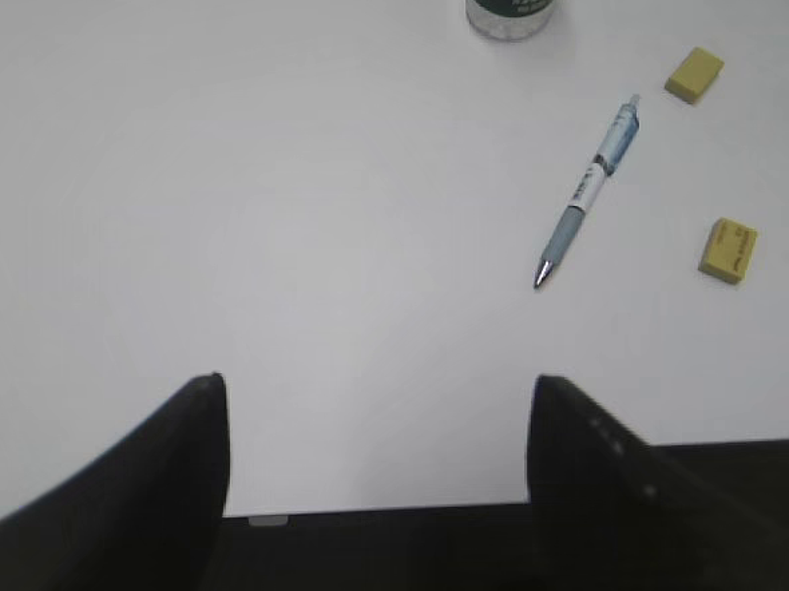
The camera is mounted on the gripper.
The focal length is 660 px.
**Question:** Q: how far are the fingertips from the eraser @ [728, 253] (cm)? Tell me briefly.
**Answer:** It's 32.8cm.

**Question:** How far forward of the tool tip is the pen @ [623, 129], along the tool axis (cm)? Tell me briefly.
**Answer:** 31.1cm from the fingertips.

**Question:** To get my fingers lined up with the pen @ [623, 129], which way and how far do I move sideways (cm)? Tell me briefly.
**Answer:** Best guess: 15.9cm right.

